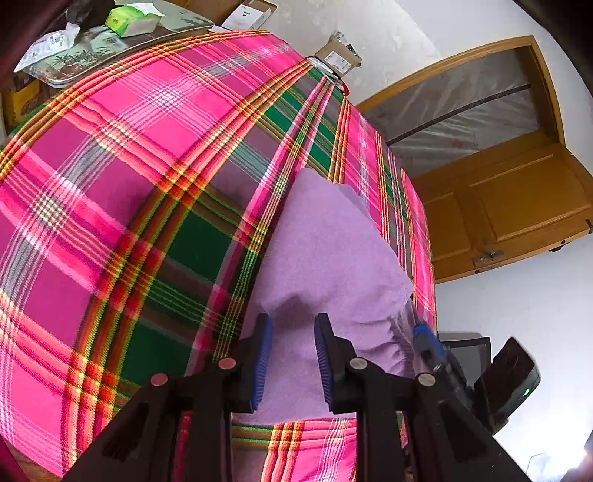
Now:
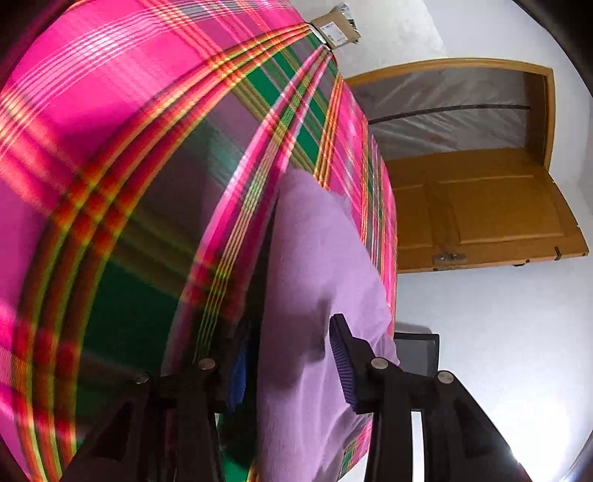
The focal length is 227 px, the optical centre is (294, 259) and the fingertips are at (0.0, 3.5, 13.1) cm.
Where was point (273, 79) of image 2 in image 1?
[285, 113]
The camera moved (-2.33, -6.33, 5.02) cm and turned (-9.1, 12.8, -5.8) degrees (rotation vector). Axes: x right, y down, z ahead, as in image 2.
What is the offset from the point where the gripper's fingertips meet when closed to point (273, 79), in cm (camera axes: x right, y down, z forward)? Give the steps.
In image 1: (285, 113)
Lens distortion: too large to triangulate
Depth by eye ≈ 16.5 cm
Right of the camera ≈ -2.0 cm
Down from the camera ≈ -17.1 cm
Offset = (right, down, depth) − fingertips = (-2.0, -17.1, 16.5) − (0.0, 3.5, 13.1) = (-2.0, -20.6, 3.4) cm
Between the fingers? no
